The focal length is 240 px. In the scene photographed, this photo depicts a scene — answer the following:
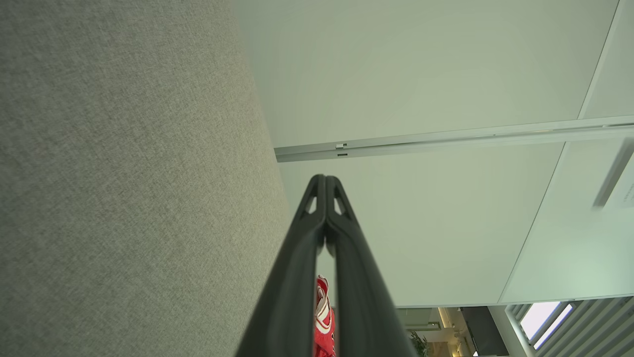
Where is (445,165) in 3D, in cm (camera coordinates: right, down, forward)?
(44.6, -1.7, 82.9)

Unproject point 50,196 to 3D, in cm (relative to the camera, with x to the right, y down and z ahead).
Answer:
(-13.3, 1.3, 11.4)

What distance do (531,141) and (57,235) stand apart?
1.04 meters

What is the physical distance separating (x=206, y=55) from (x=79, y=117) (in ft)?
0.49

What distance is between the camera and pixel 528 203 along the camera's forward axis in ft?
2.89

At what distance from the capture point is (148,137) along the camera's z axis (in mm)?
172

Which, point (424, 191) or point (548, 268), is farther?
point (548, 268)

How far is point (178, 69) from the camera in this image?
20.6 cm

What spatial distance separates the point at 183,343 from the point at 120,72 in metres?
0.21

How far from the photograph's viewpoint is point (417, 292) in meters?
1.22

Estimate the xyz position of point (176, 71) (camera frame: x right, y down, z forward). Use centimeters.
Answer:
(-11.9, -8.5, 20.3)

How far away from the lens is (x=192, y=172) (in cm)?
21.5

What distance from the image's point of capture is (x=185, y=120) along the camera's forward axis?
0.21 meters

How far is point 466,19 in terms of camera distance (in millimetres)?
598

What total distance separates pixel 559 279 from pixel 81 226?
5.478 ft

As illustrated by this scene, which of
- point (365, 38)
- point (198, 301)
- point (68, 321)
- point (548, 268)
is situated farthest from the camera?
point (548, 268)

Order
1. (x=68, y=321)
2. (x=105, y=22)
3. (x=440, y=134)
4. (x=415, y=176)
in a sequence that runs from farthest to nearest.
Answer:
(x=415, y=176) > (x=440, y=134) > (x=105, y=22) > (x=68, y=321)

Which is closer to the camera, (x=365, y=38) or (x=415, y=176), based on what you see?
(x=365, y=38)

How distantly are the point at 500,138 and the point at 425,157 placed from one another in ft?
0.78

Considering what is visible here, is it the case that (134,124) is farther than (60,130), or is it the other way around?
(134,124)

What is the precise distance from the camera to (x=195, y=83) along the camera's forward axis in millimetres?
227

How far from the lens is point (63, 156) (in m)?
0.12

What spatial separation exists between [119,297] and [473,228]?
113.2cm
